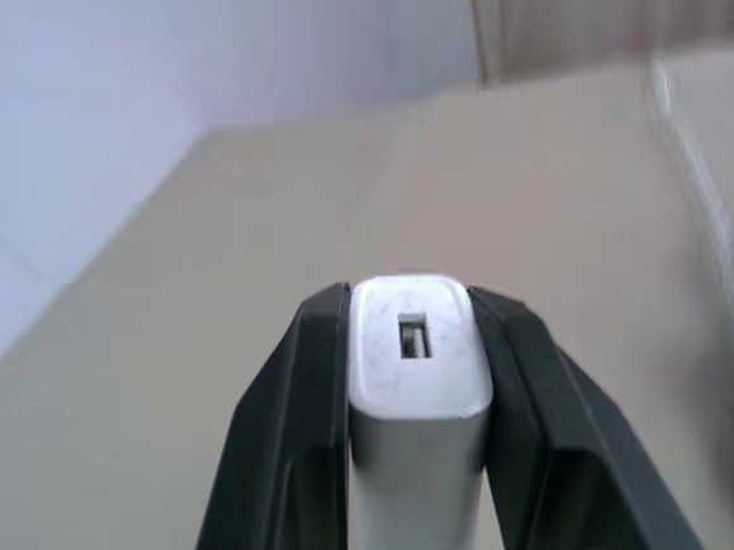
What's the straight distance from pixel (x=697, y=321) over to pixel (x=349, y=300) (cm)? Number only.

32.0

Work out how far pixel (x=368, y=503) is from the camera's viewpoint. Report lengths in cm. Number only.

8.1

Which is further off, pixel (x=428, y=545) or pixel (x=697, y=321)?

pixel (x=697, y=321)

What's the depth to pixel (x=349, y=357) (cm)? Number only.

7.6

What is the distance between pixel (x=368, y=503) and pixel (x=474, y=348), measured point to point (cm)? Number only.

3.0

